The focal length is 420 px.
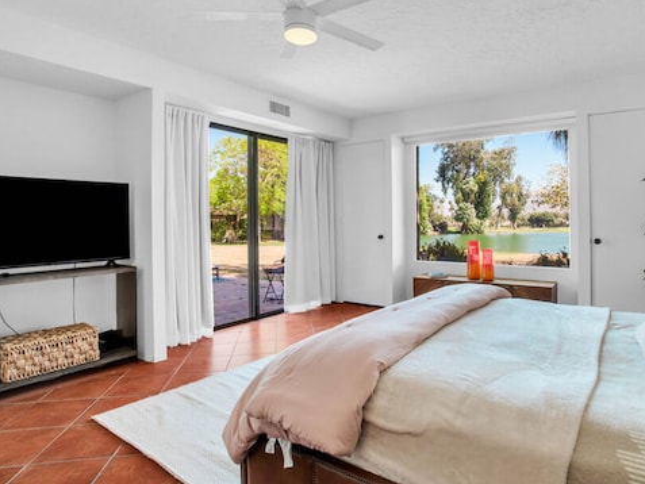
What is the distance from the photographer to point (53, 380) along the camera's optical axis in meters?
3.34

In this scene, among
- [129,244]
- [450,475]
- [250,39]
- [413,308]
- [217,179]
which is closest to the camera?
[450,475]

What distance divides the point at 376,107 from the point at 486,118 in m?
1.31

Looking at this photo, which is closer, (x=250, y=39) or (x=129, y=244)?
(x=250, y=39)

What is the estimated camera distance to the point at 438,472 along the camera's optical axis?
124 cm

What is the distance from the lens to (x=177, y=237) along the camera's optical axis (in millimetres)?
4207

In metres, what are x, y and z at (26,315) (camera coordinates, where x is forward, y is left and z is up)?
(3.57, 2.29, -0.57)

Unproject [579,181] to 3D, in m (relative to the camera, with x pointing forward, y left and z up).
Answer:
(4.00, -2.61, 0.61)

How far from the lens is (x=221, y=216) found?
4761 mm

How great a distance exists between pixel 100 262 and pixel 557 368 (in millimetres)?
3725

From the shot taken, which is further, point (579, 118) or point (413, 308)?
point (579, 118)

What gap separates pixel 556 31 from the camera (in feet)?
9.46

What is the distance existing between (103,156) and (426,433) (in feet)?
12.3

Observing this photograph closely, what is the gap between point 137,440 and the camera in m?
2.39

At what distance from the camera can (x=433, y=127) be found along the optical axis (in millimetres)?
4978

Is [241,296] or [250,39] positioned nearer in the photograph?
[250,39]

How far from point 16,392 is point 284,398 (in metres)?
2.62

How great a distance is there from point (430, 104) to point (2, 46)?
12.9ft

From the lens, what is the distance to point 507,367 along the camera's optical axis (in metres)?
1.47

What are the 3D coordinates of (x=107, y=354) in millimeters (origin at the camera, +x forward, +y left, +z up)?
(3600, 1702, -902)

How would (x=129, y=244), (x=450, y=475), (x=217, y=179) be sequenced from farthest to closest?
1. (x=217, y=179)
2. (x=129, y=244)
3. (x=450, y=475)

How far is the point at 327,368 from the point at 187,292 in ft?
9.98

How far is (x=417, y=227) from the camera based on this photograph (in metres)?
5.53
